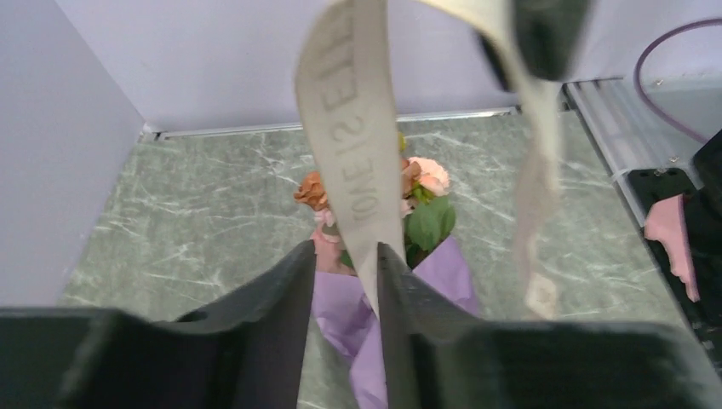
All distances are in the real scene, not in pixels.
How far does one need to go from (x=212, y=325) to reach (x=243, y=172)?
0.503 meters

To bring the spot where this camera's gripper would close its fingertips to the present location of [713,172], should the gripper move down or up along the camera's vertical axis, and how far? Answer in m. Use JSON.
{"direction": "up", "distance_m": 0.049}

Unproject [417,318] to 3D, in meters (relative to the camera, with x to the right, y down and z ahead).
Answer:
(0.012, 0.022, 0.074)

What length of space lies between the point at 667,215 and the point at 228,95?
621 millimetres

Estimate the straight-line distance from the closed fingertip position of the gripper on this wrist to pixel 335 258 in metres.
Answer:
0.282

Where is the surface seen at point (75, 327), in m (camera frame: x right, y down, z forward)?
(-0.026, 0.011, 0.033)

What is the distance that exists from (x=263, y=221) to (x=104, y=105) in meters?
0.315

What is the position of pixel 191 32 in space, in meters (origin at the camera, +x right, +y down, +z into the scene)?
(-0.236, -0.243, 0.508)

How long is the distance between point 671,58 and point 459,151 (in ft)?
1.199

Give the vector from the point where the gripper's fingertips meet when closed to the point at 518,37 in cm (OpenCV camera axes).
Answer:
(2.9, -4.2, -9.6)

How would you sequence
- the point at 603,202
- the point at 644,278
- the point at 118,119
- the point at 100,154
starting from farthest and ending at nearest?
the point at 118,119 → the point at 100,154 → the point at 603,202 → the point at 644,278

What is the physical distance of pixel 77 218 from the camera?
1.588 feet

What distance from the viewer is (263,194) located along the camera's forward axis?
1.692ft

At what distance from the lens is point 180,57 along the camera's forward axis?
53.9 centimetres

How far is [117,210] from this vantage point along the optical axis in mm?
520

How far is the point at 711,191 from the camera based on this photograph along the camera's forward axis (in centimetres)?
34.8

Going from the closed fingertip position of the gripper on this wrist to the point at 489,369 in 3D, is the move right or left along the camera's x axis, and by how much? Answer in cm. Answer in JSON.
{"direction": "right", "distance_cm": 1.7}

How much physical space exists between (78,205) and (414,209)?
44.6 cm

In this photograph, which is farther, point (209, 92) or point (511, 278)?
point (209, 92)

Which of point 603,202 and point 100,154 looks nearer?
point 603,202

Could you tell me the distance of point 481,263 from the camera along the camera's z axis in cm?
42.8

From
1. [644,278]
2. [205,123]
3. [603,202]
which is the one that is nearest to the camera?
[644,278]

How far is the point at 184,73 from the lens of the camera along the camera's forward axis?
562 mm

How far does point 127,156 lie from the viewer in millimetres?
585

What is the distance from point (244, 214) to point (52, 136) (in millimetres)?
255

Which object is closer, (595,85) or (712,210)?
(712,210)

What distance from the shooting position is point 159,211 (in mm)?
514
